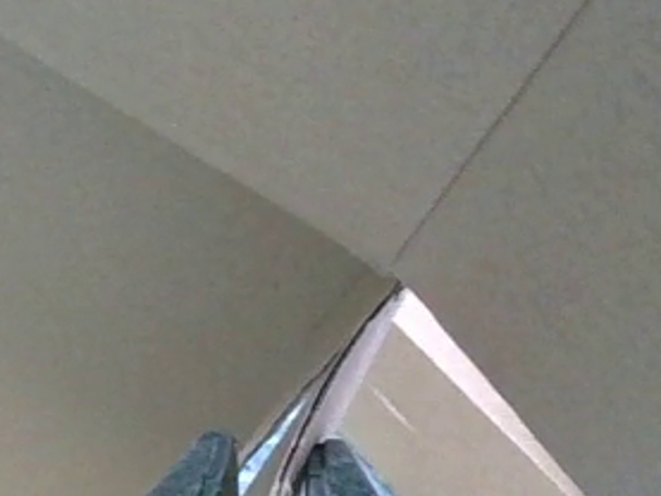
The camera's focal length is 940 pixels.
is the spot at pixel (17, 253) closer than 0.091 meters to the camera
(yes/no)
No
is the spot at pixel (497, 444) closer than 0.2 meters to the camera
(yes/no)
No
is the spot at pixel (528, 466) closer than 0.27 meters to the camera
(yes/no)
No
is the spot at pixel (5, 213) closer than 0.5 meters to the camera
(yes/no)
Yes
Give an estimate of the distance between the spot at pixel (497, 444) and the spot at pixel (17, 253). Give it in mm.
202
